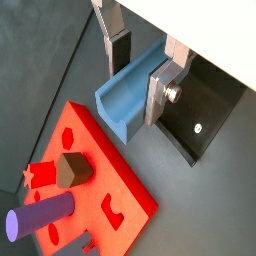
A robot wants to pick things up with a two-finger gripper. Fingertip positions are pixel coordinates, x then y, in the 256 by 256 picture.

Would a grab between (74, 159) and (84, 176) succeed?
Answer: No

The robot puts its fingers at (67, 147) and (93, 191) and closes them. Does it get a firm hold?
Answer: Yes

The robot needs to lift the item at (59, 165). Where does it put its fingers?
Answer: [[75, 144], [79, 193]]

